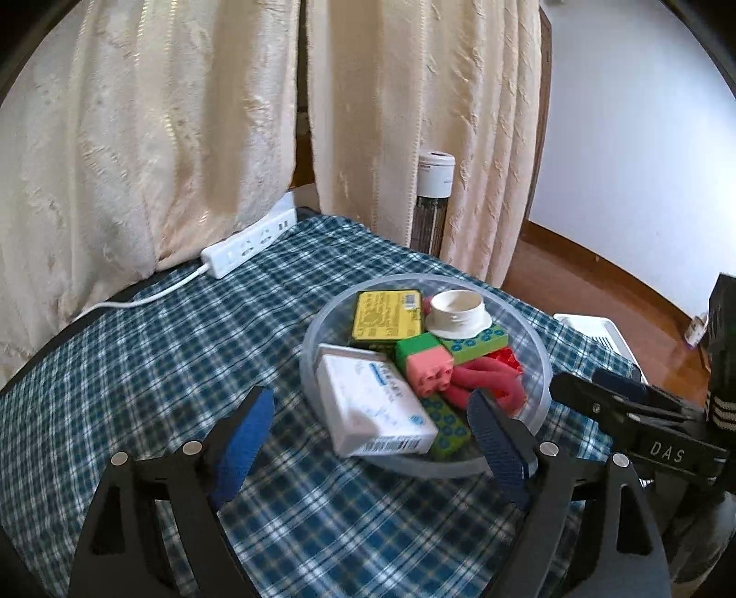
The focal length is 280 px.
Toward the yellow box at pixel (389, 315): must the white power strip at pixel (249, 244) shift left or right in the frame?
right

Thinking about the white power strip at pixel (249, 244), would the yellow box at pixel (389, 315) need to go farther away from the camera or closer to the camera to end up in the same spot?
farther

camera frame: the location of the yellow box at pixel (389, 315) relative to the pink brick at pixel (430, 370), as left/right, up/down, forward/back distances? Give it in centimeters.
left 2.8 cm, up 4.0 cm, forward 5.2 cm

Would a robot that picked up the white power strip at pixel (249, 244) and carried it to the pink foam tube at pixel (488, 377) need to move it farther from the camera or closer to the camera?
closer

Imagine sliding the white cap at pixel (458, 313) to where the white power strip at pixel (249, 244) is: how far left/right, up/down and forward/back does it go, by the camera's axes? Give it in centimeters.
left 26.2 cm, up 10.6 cm, forward 16.6 cm

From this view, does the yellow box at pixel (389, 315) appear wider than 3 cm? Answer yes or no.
yes

